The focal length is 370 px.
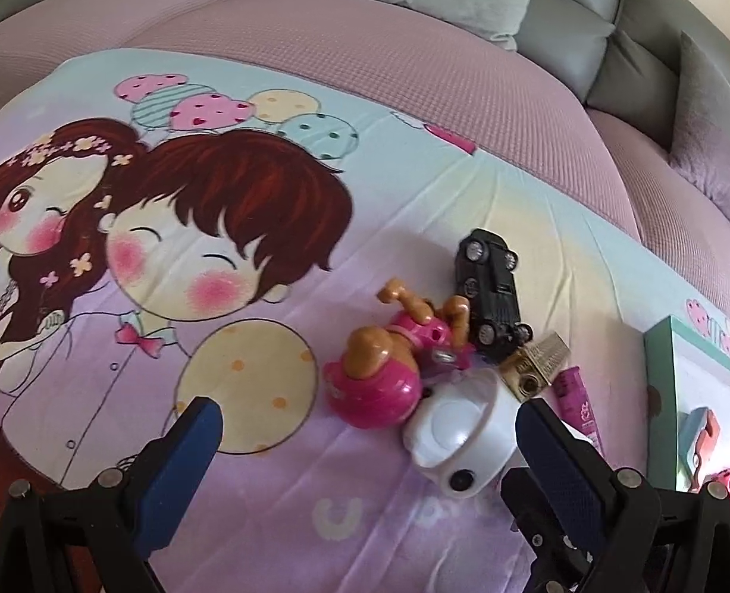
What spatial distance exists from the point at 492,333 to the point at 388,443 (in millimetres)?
74

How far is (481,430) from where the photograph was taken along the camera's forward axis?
0.130 metres

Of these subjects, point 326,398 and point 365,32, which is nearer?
point 326,398

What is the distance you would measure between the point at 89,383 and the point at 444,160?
10.95 inches

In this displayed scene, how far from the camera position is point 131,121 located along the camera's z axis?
0.683 feet

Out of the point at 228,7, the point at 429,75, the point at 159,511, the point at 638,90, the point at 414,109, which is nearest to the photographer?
the point at 159,511

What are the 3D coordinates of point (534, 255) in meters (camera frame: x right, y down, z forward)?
(0.121, -0.029, 0.240)

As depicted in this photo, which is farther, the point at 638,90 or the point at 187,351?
the point at 638,90

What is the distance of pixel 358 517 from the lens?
0.135 m

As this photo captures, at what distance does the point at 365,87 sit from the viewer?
0.334 meters

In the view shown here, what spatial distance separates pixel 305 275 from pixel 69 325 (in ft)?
0.423

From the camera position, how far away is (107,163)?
0.183 meters

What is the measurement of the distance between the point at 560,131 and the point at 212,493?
1.748 ft

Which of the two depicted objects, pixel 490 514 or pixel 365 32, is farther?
pixel 365 32

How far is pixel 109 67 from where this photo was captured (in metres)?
0.250

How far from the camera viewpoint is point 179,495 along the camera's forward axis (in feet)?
0.250

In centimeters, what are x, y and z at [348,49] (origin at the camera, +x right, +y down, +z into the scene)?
(-2.1, -30.1, 37.2)

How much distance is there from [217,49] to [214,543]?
1.497 ft

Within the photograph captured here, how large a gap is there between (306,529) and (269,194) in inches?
6.93

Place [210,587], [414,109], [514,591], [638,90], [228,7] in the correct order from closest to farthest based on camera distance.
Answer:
[210,587] < [514,591] < [414,109] < [228,7] < [638,90]

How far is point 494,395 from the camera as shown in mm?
137

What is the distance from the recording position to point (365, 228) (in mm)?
210

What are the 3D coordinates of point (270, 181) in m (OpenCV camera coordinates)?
(-0.057, -0.070, 0.209)
